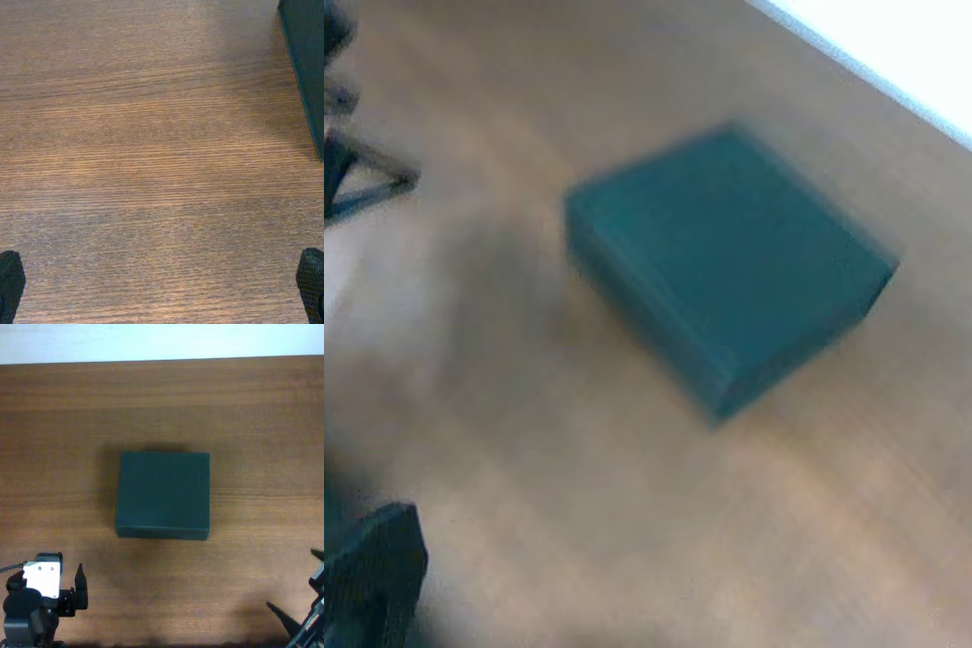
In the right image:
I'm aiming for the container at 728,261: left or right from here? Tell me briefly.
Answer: Right, that's it.
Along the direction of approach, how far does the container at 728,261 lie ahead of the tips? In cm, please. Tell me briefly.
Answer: Estimated 34.0 cm.
